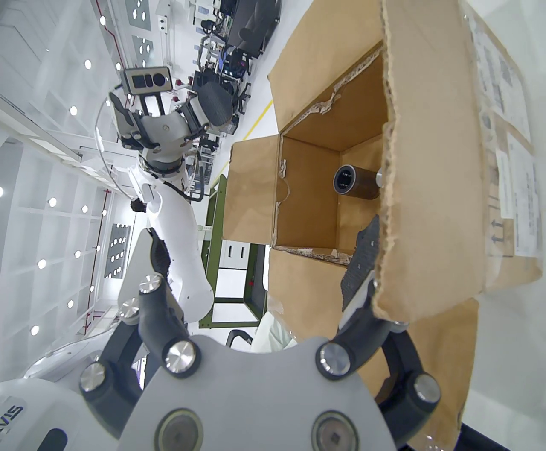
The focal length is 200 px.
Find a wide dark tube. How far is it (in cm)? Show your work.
Pixel: (351, 180)
Opposite edges: (354, 196), (360, 168)
Apparent span = √((360 - 354)² + (196 - 168)²) = 29 px
Physical span ≈ 4.9 cm
Distance from the camera = focal length × physical span / apparent span = 200 × 4.9 / 29 = 33.8 cm
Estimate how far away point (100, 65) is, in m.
4.56
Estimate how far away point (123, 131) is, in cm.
22.0
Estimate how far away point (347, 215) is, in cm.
42.5
